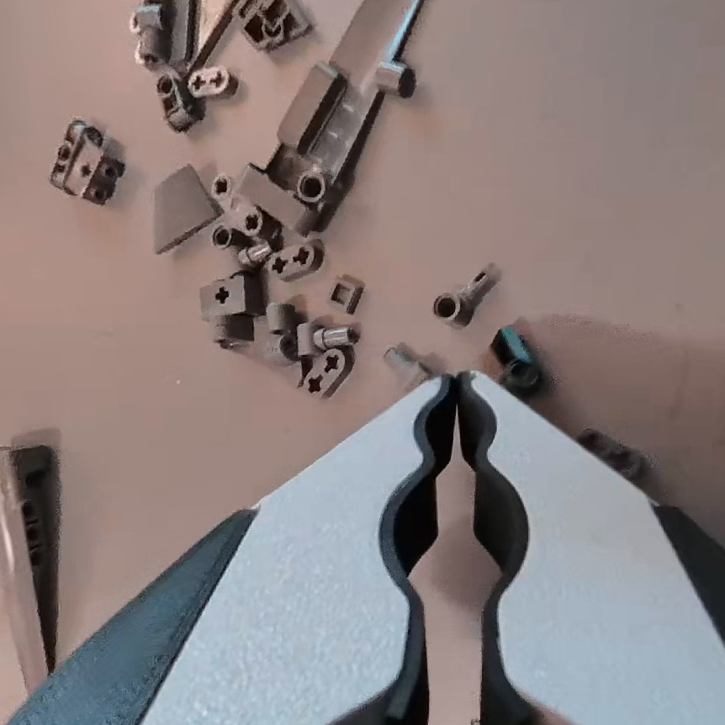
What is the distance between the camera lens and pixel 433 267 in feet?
0.577

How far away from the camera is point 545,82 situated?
167 mm

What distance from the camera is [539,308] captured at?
159 mm

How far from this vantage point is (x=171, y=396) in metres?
0.218

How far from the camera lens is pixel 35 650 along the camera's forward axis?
0.228m

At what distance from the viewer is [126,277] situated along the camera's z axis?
235 millimetres

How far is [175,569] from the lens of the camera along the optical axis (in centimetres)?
8.6

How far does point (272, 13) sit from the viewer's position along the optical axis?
0.211 m

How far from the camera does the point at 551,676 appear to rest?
65 mm
